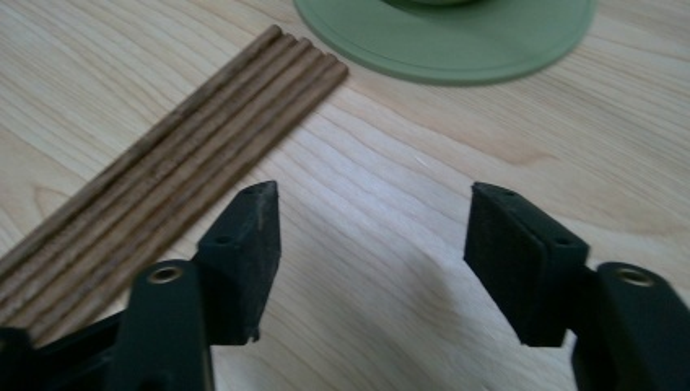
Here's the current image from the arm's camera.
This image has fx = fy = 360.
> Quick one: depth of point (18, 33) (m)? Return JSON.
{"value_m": 0.172}
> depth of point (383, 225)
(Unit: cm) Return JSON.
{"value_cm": 12.7}
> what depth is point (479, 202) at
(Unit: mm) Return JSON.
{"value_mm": 92}
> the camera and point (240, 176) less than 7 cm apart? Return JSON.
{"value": false}
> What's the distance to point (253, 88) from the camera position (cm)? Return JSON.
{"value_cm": 14.9}
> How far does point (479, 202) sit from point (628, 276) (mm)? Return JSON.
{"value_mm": 34}
